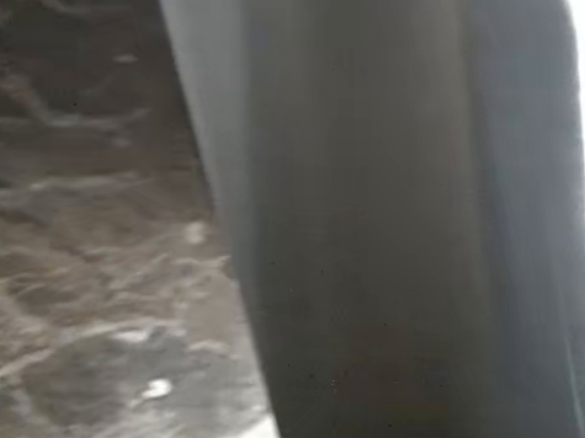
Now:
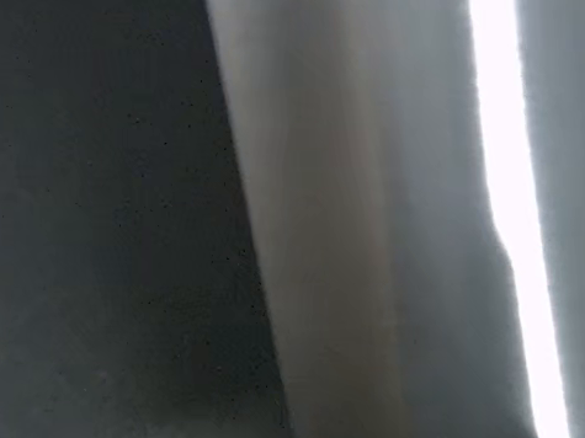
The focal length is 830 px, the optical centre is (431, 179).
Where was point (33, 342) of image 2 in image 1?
out of view
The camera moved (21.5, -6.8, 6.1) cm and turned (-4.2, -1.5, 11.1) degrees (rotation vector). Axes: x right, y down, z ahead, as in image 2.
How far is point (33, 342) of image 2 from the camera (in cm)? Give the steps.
Match in image 1: out of view, so can't triangulate
Depth: about 10.6 cm
